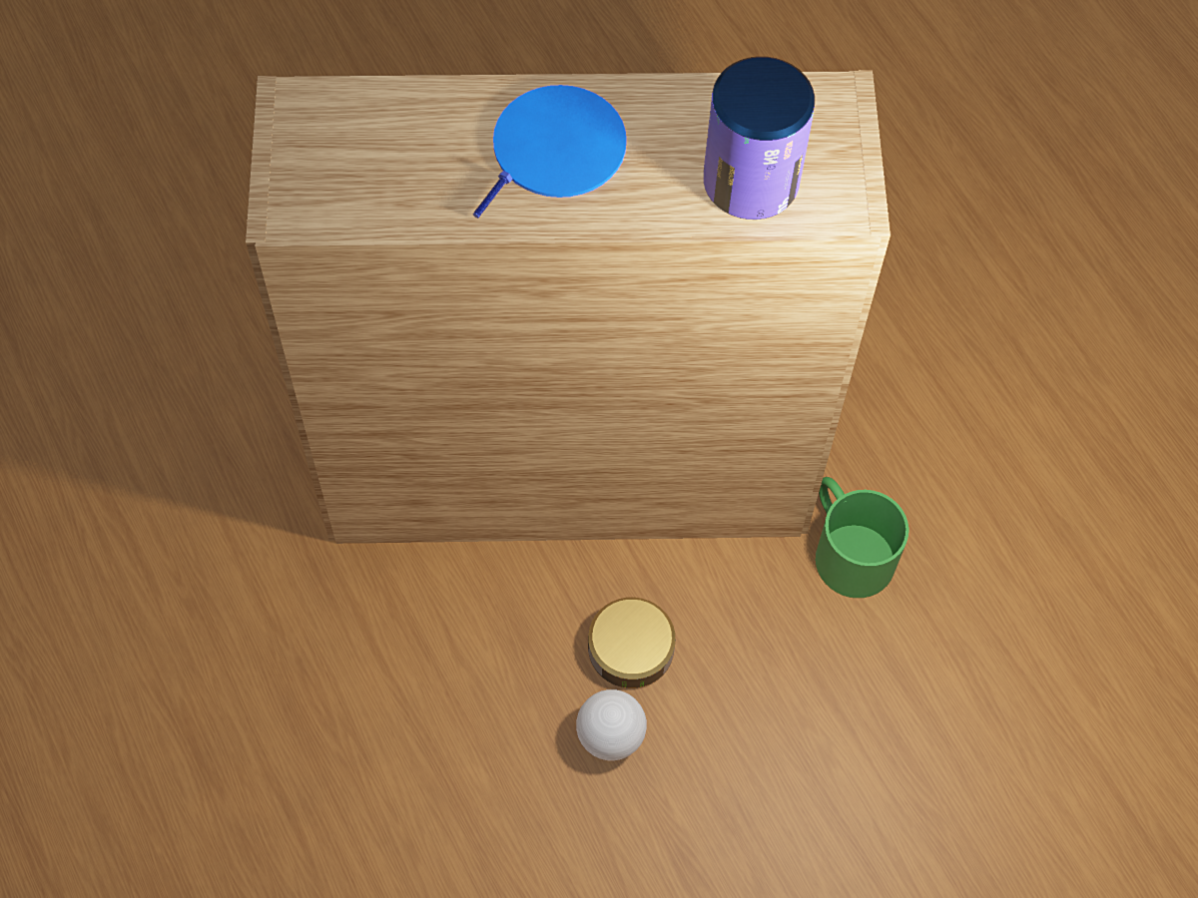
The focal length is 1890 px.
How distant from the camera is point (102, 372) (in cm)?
199.9

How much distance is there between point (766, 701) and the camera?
1847 millimetres

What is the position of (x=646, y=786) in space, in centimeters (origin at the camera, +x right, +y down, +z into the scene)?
(4.5, 32.2, 180.7)

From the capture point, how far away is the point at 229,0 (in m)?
2.224

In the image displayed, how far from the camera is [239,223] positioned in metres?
2.085

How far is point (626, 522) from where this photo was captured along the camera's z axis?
188.5cm

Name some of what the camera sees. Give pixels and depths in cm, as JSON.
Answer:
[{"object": "ball", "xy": [611, 724], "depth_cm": 176.6}, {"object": "mug", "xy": [860, 540], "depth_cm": 192.1}]

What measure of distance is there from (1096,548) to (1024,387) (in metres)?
0.193

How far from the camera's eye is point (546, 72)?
2183mm

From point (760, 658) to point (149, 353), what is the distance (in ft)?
2.366

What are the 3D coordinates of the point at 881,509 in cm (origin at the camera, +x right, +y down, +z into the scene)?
(28.0, 6.0, 188.0)

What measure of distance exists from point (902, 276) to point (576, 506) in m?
0.482

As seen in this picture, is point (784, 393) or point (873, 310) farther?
point (873, 310)

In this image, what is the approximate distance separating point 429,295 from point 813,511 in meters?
0.553

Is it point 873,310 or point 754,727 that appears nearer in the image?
point 754,727

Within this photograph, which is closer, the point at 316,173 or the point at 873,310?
the point at 316,173

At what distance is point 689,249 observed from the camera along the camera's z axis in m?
1.437

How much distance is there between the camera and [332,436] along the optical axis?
170.2 cm
